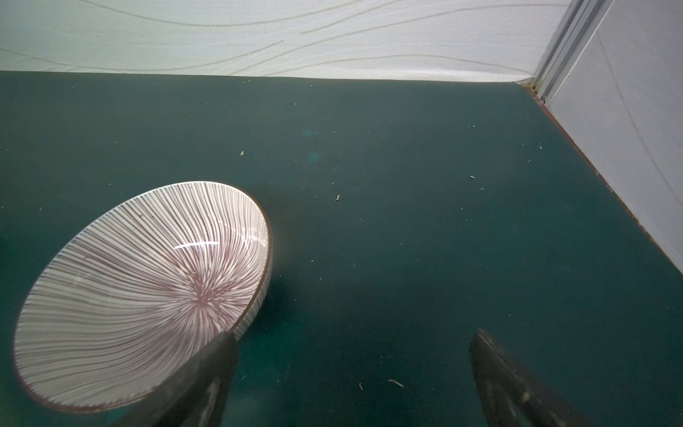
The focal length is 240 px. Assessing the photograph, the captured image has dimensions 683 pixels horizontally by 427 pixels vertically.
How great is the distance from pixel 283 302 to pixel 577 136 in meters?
0.455

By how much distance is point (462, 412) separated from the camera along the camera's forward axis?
0.137 metres

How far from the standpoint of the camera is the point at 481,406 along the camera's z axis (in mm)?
139

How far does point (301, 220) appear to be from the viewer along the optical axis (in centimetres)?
21.5

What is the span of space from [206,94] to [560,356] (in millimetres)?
469

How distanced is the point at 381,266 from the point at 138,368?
15.3 centimetres

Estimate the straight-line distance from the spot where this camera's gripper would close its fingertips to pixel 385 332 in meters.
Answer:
0.076

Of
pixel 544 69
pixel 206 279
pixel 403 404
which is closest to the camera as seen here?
pixel 403 404

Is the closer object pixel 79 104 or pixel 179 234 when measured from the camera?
pixel 179 234

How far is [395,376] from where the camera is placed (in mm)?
147

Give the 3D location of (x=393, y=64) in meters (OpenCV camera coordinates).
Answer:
(0.071, -0.217, 0.388)

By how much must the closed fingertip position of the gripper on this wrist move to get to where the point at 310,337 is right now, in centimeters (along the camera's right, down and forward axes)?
(-2.7, 2.9, 6.3)

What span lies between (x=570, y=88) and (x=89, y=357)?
0.596 m

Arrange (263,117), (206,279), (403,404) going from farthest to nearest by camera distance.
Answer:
(263,117)
(206,279)
(403,404)

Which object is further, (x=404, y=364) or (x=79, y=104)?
(x=79, y=104)

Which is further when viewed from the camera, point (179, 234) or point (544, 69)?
point (544, 69)

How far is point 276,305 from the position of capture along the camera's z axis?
0.560 feet

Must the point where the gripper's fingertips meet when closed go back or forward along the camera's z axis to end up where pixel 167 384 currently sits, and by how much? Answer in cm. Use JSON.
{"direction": "back", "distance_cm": 1.8}

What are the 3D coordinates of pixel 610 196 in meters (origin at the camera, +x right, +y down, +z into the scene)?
(0.265, -0.011, 0.243)

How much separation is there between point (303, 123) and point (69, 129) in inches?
11.23

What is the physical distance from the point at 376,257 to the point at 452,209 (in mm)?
90

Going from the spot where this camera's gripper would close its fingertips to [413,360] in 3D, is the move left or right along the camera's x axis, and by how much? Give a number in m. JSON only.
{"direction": "right", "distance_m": 0.040}

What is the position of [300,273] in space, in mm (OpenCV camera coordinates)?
(-38, 47, 185)

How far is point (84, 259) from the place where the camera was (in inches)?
5.21

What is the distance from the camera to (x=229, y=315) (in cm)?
14.9

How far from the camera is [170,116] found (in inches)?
12.35

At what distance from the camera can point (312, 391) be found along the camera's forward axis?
5.56 inches
